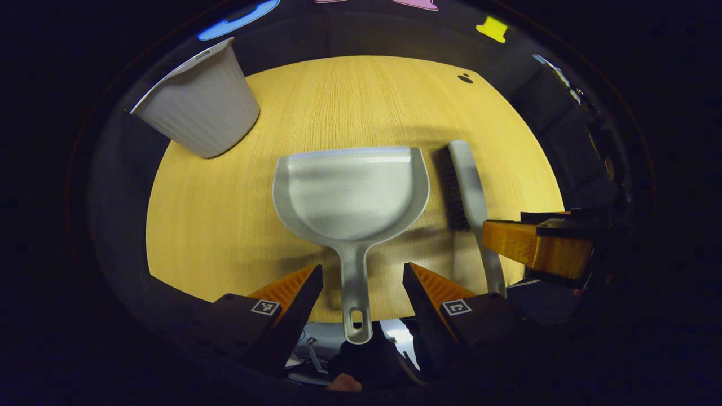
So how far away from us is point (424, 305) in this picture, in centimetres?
Roughly 8.7 centimetres.
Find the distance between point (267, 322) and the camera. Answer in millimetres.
56 millimetres, roughly.
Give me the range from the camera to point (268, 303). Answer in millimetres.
Point (268, 303) sits about 72 millimetres away.
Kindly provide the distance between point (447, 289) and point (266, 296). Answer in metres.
I get 0.109 metres.
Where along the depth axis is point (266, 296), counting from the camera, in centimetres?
Depth: 8.4 centimetres.
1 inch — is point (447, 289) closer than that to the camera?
No
